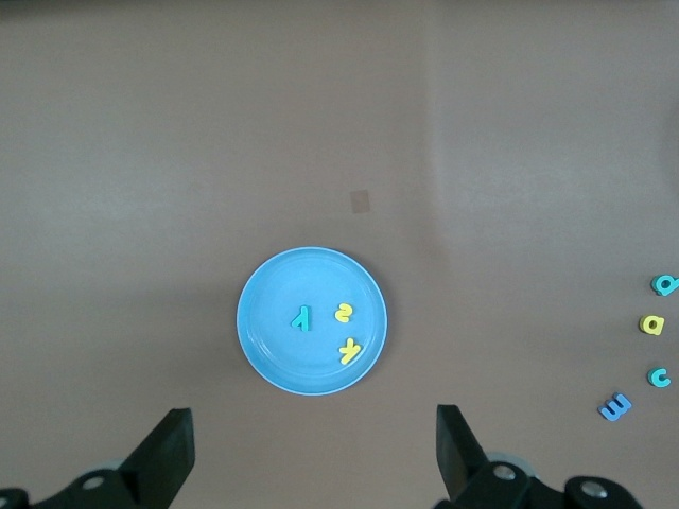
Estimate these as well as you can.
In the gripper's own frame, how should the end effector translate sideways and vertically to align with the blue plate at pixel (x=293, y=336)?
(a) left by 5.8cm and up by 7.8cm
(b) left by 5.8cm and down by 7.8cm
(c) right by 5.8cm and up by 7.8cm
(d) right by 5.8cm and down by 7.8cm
b
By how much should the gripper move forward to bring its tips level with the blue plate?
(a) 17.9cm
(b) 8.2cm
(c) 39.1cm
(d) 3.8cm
c
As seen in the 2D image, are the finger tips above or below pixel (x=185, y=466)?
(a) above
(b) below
a
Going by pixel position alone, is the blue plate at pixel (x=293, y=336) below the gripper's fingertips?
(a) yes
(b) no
b
